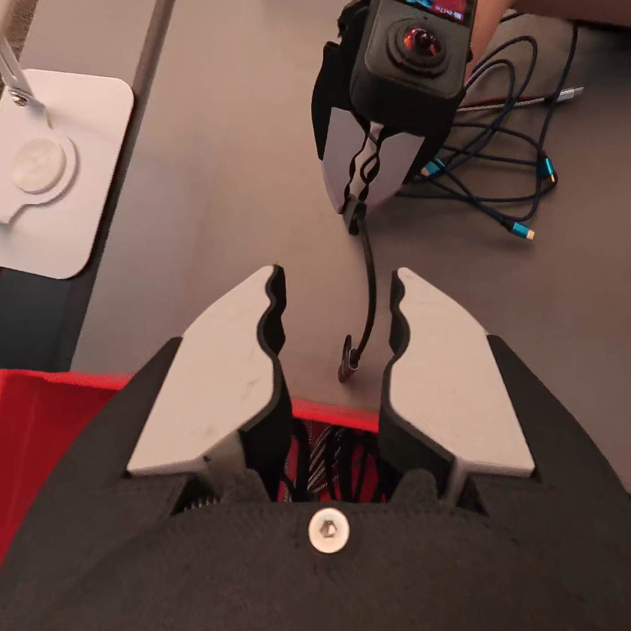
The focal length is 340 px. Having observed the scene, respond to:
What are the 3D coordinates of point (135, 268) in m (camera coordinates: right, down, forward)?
(-0.181, -0.050, 0.358)

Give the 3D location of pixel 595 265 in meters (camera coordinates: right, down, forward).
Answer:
(0.240, -0.044, 0.269)

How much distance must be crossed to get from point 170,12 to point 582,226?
1.580ft

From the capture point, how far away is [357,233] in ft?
0.998

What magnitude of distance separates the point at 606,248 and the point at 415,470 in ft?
1.055

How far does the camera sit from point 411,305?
101 mm

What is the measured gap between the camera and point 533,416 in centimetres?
6.8

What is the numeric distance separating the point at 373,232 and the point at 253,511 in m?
0.285

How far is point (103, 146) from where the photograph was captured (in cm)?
37.1

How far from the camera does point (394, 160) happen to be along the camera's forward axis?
0.767ft

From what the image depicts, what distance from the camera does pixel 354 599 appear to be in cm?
4.6

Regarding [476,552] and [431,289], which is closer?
[476,552]

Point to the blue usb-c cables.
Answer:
[517, 160]

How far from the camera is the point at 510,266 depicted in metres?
0.284

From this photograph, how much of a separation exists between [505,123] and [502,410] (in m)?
0.325

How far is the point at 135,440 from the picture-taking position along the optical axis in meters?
0.071

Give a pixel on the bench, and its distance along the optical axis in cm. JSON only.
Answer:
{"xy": [591, 327], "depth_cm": 26.8}

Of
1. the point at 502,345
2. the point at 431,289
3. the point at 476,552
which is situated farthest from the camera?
the point at 431,289
